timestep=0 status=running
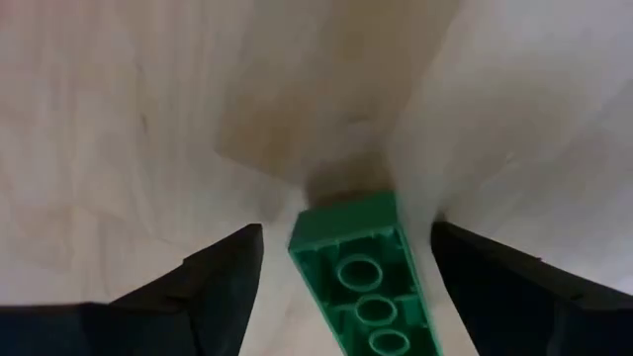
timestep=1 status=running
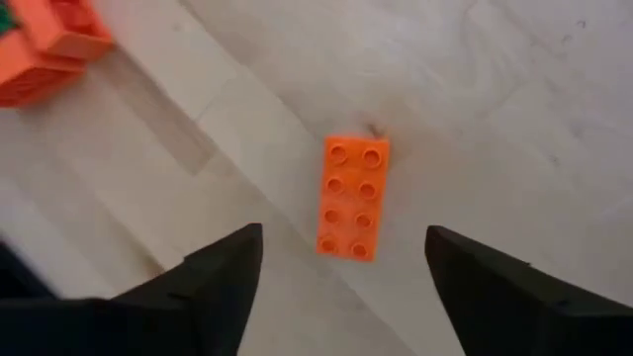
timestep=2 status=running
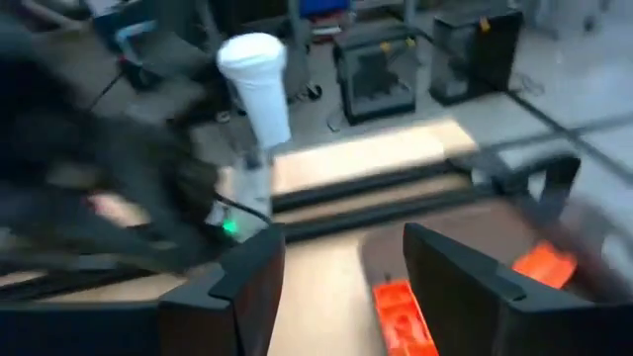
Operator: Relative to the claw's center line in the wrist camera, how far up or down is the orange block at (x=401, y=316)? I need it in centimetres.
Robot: 11.9 centimeters down
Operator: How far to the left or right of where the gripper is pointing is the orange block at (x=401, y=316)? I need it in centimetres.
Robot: 5.0 centimeters to the right
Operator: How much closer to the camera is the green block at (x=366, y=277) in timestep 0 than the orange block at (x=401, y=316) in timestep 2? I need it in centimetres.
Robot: 14.1 centimeters
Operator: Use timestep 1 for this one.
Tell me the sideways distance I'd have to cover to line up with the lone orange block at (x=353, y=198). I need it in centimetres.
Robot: 0.7 centimeters to the right
